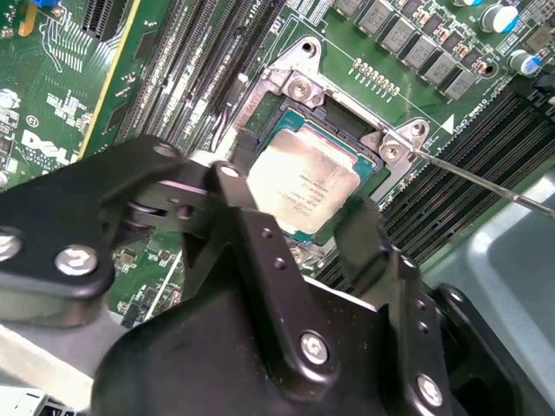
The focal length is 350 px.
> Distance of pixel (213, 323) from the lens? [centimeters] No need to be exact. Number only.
6
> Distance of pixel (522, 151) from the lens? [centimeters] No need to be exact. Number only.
14
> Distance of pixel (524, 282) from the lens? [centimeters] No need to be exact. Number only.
14
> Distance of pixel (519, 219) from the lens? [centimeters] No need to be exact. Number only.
16
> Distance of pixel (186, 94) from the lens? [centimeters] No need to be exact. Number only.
14
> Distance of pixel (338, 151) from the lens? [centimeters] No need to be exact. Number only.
14
